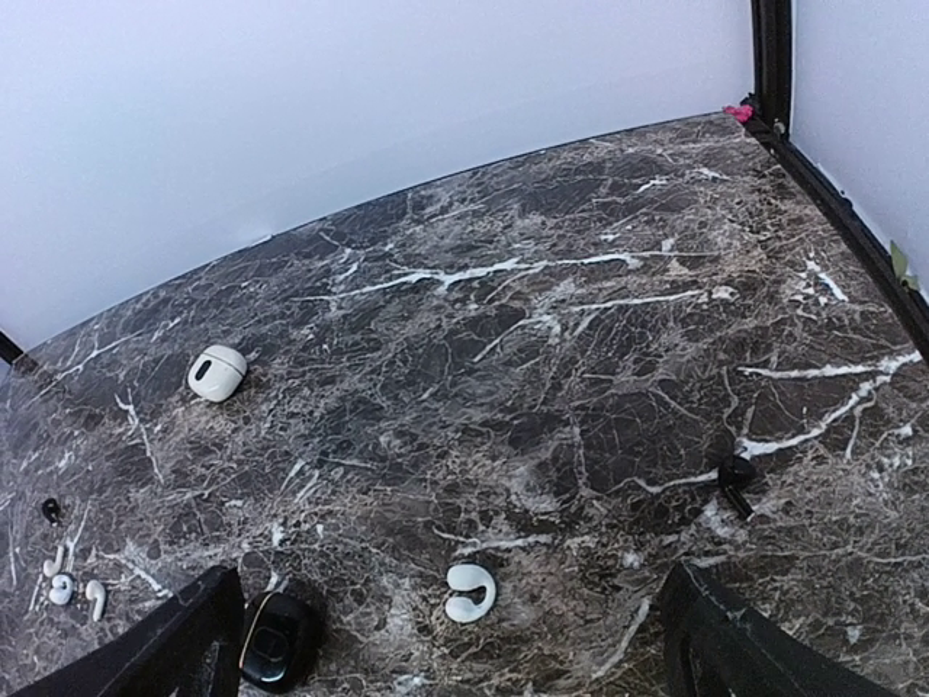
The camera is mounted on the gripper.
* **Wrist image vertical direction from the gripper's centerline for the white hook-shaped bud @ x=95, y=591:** Down.
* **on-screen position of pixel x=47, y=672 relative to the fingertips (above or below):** Below.
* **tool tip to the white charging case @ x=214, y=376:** 31.5 cm.
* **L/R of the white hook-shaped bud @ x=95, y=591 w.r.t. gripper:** Left.
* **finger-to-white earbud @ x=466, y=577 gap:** 13.2 cm.
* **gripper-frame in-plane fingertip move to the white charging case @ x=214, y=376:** 18.1 cm left / 8.2 cm down.
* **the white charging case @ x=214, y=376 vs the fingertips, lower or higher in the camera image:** Higher.
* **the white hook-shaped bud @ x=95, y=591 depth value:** 27.8 cm.
